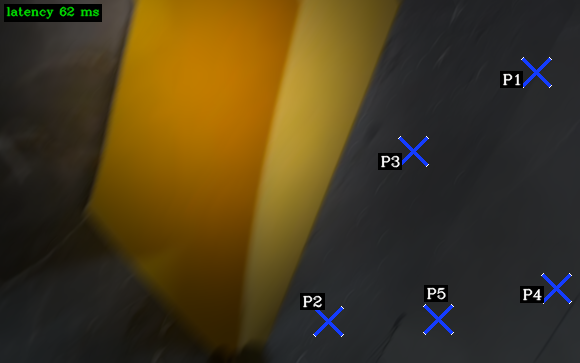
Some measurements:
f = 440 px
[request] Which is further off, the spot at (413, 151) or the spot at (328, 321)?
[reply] spot at (328, 321)
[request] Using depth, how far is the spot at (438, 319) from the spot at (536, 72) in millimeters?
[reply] 395
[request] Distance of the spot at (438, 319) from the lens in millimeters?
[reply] 793
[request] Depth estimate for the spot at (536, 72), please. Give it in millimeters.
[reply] 629
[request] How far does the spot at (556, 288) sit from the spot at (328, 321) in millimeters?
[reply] 523
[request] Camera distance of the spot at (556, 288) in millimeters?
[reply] 716
